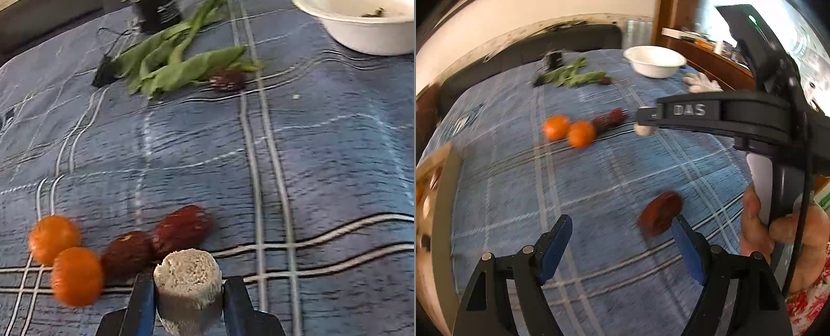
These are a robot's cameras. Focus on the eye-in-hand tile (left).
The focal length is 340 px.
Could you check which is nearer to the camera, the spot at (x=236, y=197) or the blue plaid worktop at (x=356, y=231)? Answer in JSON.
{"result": "blue plaid worktop at (x=356, y=231)"}
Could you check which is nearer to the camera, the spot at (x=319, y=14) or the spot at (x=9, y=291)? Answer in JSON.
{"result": "spot at (x=9, y=291)"}
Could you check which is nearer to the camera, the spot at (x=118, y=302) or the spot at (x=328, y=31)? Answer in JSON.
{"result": "spot at (x=118, y=302)"}
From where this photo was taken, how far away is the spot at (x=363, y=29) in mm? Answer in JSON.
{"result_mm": 210}
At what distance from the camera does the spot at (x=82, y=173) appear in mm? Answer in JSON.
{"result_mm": 235}
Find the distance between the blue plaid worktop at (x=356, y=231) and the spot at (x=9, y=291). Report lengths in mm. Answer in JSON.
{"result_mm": 213}
